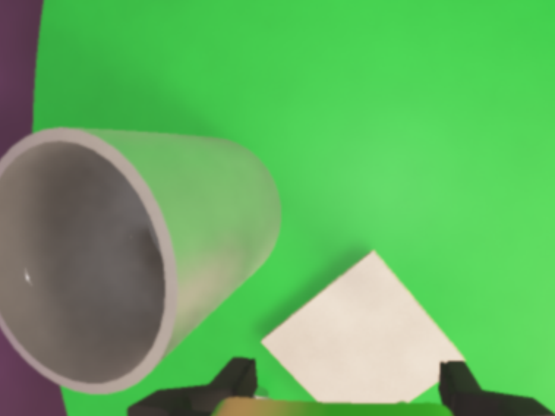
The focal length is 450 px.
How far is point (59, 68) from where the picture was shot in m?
0.213

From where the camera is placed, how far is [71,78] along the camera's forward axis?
0.212 meters

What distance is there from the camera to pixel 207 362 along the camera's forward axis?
21.2 cm

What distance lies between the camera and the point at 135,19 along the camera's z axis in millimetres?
201

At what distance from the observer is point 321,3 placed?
18.1cm

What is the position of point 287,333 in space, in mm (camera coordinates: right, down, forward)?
(4, 55, 194)

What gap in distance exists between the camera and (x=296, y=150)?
0.190 m

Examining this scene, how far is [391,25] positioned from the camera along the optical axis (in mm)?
175

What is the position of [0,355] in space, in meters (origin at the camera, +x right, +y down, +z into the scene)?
(-0.408, 0.194, 0.551)

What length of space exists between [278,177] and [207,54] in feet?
0.212

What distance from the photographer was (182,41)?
197mm
